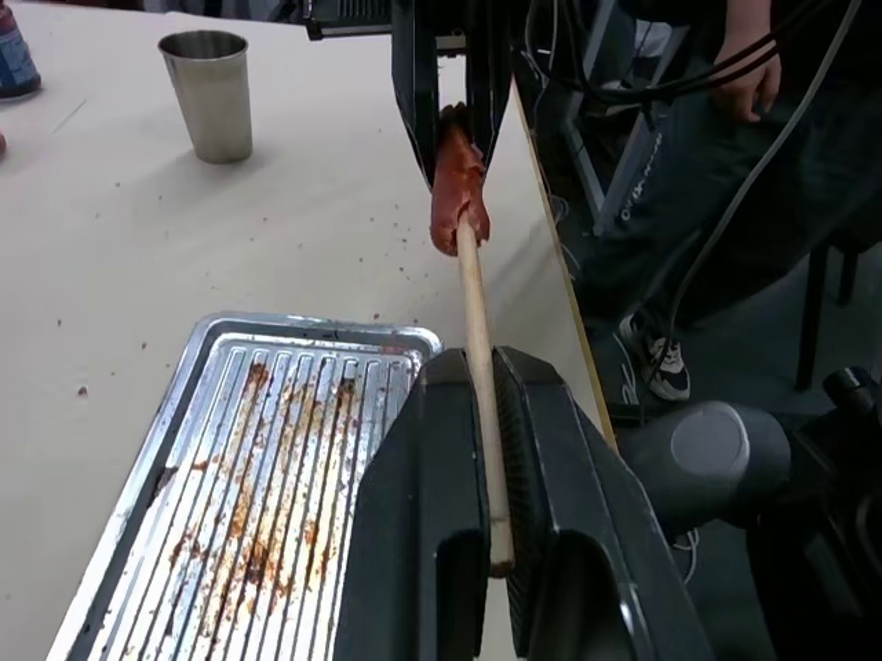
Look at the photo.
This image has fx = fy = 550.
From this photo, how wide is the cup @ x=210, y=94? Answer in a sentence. The real width of the cup @ x=210, y=94 is roughly 5.1 cm.
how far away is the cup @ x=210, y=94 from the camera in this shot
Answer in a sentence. From where the picture was taken, the cup @ x=210, y=94 is about 39.1 cm away.
